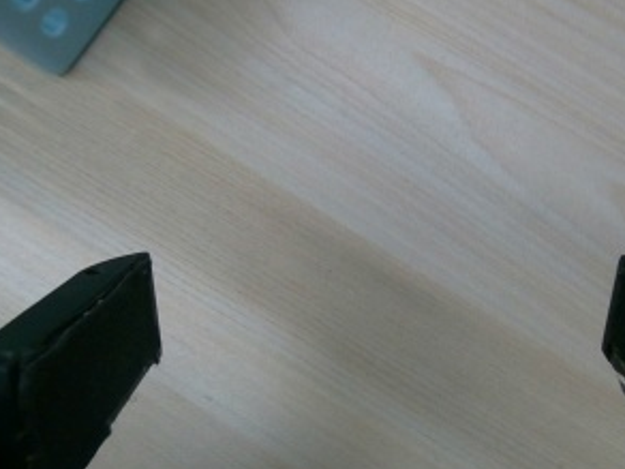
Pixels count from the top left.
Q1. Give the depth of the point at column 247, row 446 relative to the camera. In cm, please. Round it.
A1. approx. 16 cm

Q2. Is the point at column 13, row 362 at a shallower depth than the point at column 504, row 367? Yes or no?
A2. yes

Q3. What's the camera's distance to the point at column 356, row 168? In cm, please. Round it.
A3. approx. 17 cm

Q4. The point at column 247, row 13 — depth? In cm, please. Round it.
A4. approx. 17 cm

